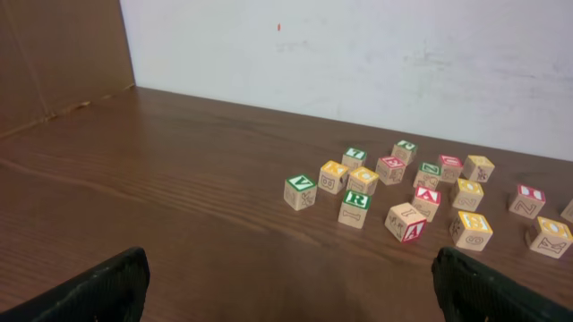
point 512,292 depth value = 2.5 inches
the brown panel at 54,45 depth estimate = 19.8 inches
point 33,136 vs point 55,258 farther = Point 33,136
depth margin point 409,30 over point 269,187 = 4.2 inches
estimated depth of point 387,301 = 10.5 inches
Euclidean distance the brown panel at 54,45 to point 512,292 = 26.6 inches
